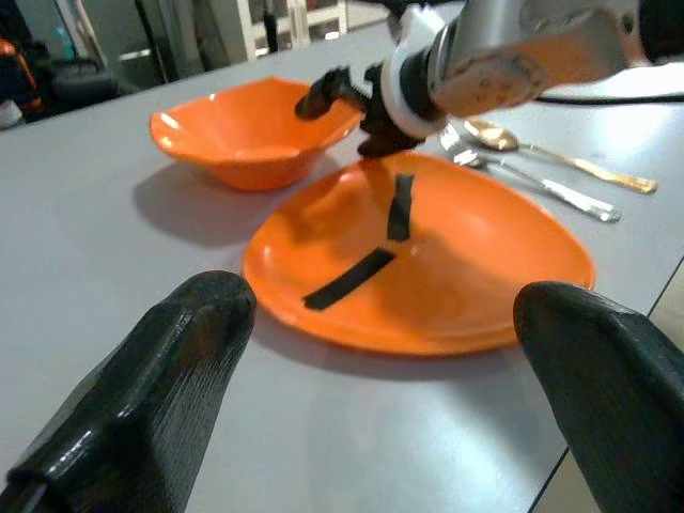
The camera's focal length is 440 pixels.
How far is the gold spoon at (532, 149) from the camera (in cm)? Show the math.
Physical span ≈ 18.9 cm
Endpoints: (464, 125), (650, 193)
Span in the image = √((650 - 464)² + (193 - 125)²) = 198 px
Depth = focal length × physical span / span in the image = 440 × 18.9 / 198 = 42.0 cm
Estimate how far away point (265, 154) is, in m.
0.467
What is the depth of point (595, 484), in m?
0.072
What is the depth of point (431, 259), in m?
0.312
